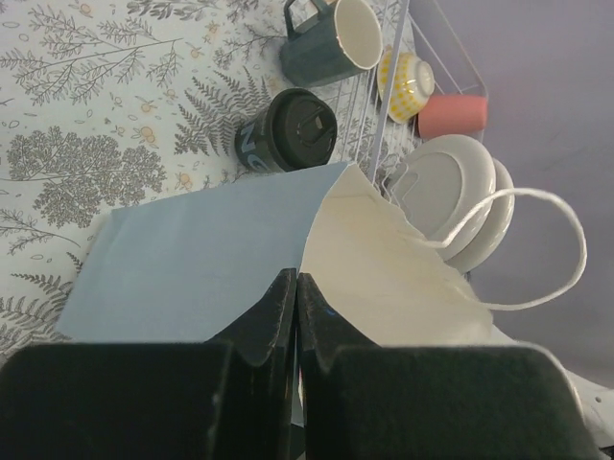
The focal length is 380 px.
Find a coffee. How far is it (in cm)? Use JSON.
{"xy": [291, 136], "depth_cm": 36.6}
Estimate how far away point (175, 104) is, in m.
0.398
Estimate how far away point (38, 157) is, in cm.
32.0
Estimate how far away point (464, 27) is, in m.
0.676
